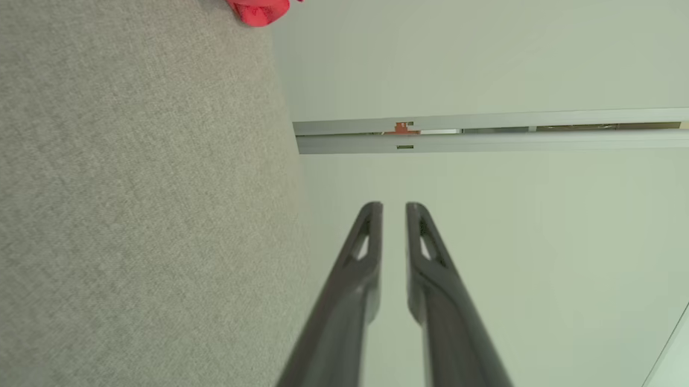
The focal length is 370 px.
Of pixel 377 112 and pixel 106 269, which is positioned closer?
pixel 106 269

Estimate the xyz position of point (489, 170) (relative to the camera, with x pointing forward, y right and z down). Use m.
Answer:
(0.736, 0.305, -0.049)

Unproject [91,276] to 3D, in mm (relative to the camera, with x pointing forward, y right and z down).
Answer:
(166, -109, 36)

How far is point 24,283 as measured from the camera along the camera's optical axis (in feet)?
0.460

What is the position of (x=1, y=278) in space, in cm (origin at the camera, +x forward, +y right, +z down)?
(13.3, -11.9, 3.0)

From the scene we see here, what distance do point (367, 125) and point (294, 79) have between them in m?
0.165

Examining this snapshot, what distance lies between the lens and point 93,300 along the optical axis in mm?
167

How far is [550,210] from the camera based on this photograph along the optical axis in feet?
2.469

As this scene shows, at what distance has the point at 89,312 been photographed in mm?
165

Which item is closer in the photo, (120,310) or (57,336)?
(57,336)

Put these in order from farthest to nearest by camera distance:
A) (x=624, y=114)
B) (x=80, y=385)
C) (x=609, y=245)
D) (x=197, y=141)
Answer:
(x=609, y=245)
(x=624, y=114)
(x=197, y=141)
(x=80, y=385)

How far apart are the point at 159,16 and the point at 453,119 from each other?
1.909 feet

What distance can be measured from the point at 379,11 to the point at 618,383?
1234 millimetres

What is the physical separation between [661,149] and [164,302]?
33.58 inches

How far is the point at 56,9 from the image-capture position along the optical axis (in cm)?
15.0

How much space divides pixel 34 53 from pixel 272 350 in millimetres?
280

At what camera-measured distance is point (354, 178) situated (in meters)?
0.802

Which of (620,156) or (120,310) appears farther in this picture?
(620,156)

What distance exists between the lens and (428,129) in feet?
2.338

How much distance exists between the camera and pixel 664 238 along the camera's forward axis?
734 millimetres

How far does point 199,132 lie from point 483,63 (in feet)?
1.823

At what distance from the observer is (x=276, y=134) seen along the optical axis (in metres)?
0.362

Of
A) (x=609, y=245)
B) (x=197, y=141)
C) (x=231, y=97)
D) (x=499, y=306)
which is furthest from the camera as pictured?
(x=499, y=306)
